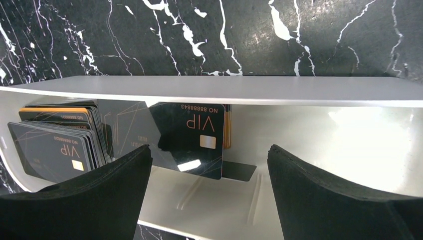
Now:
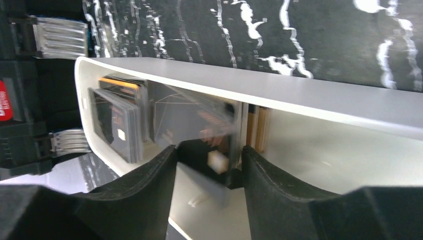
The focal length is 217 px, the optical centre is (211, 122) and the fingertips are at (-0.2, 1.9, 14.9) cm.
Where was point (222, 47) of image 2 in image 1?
[167, 64]
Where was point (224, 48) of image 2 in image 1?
[170, 64]
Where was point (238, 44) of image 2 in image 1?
[182, 61]
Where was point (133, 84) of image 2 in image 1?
[80, 108]
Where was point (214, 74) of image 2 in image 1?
[181, 85]
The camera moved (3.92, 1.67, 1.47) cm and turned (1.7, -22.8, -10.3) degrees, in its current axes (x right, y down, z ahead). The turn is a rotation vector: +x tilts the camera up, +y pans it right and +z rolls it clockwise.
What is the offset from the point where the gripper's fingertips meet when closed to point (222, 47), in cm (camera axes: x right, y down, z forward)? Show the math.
Same point in image 1: (167, 64)
Lens distortion: small
Corrected for the turn = (167, 64) rotated by (-1.7, 22.8, 10.3) degrees = (265, 71)
Parallax in x = 265 - 222 = 43 px
Pixels from centre = 265 - 211 = 54 px
Depth = (focal length · move right - pixels from centre · move ahead) / parallax = (217 · 3.92 - 54 · 1.47) / 43 = (850.64 - 79.38) / 43 = 771.26 / 43 = 17.9 cm
Right of the camera = (x - centre x) · depth / focal length = (222 - 211) · 17.9 / 217 = 0.9 cm
Down from the camera = (y - centre y) · depth / focal length = (47 - 122) · 17.9 / 217 = -6.2 cm
Offset = (right, down, depth) - fingertips = (0.9, -6.2, 17.9) - (-0.2, 1.9, 14.9) = (1.1, -8.1, 3.0) cm
Is that point where the fingertips would close? no
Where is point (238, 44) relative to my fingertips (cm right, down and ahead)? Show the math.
Same point in image 1: (182, 61)
Lens distortion: small
Corrected for the turn = (182, 61) rotated by (-1.7, 22.8, 10.3) degrees = (281, 70)
Parallax in x = 281 - 238 = 43 px
Pixels from centre = 281 - 211 = 70 px
Depth = (focal length · move right - pixels from centre · move ahead) / parallax = (217 · 3.92 - 70 · 1.47) / 43 = (850.64 - 102.9) / 43 = 747.74 / 43 = 17.4 cm
Right of the camera = (x - centre x) · depth / focal length = (238 - 211) · 17.4 / 217 = 2.2 cm
Down from the camera = (y - centre y) · depth / focal length = (44 - 122) · 17.4 / 217 = -6.3 cm
Offset = (right, down, depth) - fingertips = (2.2, -6.3, 17.4) - (-0.2, 1.9, 14.9) = (2.4, -8.2, 2.5) cm
Is that point where the fingertips would close? no
